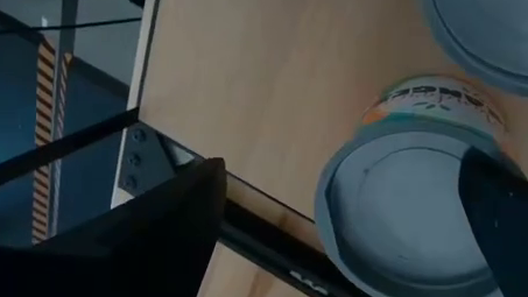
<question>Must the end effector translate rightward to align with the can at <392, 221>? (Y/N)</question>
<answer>Y</answer>
